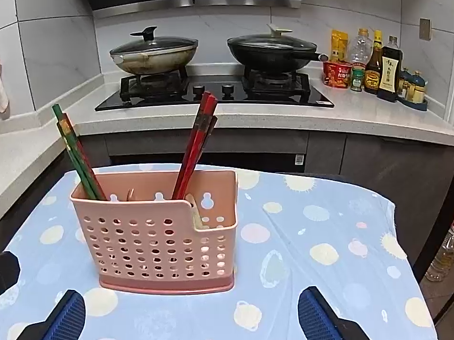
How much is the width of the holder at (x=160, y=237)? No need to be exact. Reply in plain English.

The holder at (x=160, y=237) is roughly 18 cm across.

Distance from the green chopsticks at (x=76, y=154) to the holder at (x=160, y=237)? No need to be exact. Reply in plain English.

A straight line from the holder at (x=160, y=237) to the green chopsticks at (x=76, y=154) would be 14 cm long.

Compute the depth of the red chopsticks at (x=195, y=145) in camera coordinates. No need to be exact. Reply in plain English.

From the viewpoint of this photo, the red chopsticks at (x=195, y=145) is 31 cm away.

